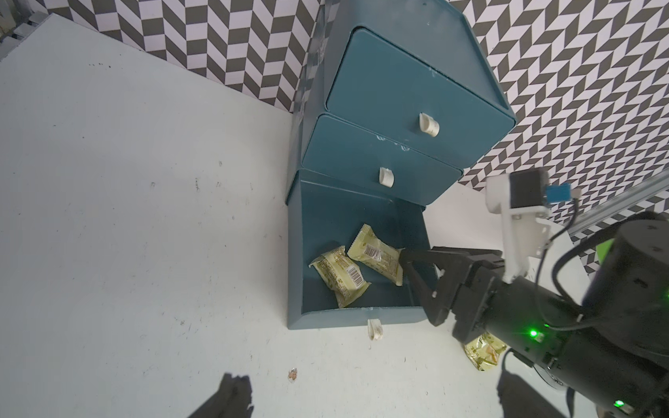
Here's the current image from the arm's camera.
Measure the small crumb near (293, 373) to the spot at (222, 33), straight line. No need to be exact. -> Looks like 43 cm.
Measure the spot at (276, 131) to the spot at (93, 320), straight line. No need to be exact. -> Looks like 32 cm.
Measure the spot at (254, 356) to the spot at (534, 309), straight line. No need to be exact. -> Looks like 26 cm.
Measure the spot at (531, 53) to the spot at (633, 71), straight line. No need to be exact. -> Looks like 20 cm.
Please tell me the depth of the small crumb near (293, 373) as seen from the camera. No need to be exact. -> Looks like 28 cm.
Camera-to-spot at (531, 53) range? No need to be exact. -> The spot at (531, 53) sits about 41 cm away.
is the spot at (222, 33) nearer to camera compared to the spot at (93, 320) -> no
